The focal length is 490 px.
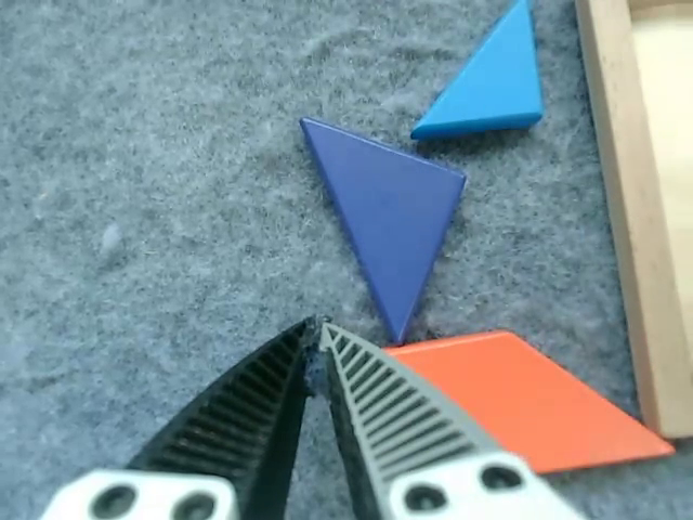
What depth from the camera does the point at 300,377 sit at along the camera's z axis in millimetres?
114

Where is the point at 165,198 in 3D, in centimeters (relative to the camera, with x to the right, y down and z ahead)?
(-5.2, -1.8, 14.1)

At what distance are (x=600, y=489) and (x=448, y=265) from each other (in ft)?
0.23

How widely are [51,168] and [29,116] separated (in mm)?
18

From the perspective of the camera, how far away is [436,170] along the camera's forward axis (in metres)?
0.13

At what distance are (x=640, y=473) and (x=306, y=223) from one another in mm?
109

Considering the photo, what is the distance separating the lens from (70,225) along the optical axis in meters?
0.14

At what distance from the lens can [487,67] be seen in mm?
127

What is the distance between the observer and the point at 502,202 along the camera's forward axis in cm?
13.4

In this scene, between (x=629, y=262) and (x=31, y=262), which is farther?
(x=31, y=262)

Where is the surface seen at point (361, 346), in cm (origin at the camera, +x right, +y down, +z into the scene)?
(0.3, 2.0, 11.4)

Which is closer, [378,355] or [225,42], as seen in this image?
[378,355]

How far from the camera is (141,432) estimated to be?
13.8cm

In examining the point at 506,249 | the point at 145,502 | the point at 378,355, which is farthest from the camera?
the point at 506,249

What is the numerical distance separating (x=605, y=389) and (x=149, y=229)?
0.433 ft

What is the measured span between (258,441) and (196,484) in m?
0.02

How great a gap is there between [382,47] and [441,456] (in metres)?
0.11

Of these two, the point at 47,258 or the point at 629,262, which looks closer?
the point at 629,262

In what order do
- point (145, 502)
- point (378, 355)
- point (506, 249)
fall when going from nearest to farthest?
point (145, 502), point (378, 355), point (506, 249)

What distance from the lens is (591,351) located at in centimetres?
12.9

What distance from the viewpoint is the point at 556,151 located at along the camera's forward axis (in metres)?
0.13

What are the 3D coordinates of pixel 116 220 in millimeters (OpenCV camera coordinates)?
(-67, -12, 142)

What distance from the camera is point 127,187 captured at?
0.468 feet
